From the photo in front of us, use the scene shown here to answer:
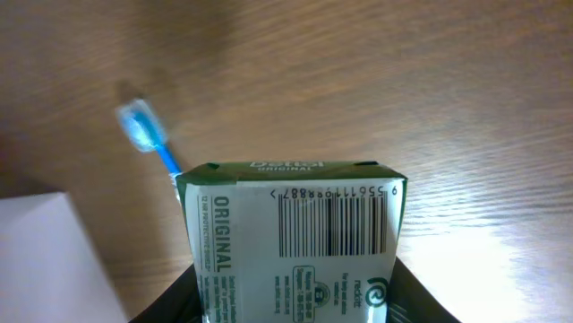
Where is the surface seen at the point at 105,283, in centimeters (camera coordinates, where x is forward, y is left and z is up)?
(29.2, 18.2, -12.5)

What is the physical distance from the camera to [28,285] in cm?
22.1

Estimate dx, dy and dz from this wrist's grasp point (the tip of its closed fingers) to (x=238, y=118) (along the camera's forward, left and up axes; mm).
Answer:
(121, 33, 66)

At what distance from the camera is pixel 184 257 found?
0.270 metres

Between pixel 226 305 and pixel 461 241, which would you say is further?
pixel 461 241

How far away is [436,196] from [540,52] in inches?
4.35

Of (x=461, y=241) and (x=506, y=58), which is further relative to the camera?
(x=461, y=241)

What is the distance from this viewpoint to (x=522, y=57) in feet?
0.584

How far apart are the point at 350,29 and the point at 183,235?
0.709 feet

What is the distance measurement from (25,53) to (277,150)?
206 mm

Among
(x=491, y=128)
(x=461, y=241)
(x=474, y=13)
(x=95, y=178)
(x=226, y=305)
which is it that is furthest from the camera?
(x=95, y=178)

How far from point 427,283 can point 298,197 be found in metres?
0.241

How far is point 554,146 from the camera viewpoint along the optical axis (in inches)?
7.64

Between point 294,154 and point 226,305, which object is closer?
point 226,305

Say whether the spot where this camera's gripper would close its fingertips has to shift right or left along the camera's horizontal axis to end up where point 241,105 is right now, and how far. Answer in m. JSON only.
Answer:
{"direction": "left", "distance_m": 0.031}

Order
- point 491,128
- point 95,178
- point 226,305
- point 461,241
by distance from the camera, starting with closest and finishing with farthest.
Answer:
1. point 226,305
2. point 491,128
3. point 461,241
4. point 95,178

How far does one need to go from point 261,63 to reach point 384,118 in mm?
93

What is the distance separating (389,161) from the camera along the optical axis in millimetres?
212

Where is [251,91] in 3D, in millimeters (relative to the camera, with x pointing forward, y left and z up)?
(207, 23, 49)

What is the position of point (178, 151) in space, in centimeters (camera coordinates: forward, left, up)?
(23.1, 8.4, 0.7)

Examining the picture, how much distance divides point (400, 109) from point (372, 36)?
2.03 inches

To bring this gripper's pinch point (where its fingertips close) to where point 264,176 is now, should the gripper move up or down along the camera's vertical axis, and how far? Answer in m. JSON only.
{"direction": "up", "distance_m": 0.031}

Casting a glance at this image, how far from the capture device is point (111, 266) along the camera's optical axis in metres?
0.288

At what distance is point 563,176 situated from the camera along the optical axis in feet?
0.658

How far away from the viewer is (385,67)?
0.624ft

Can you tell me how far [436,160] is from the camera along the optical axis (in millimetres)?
207

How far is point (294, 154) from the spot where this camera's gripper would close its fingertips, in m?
0.131
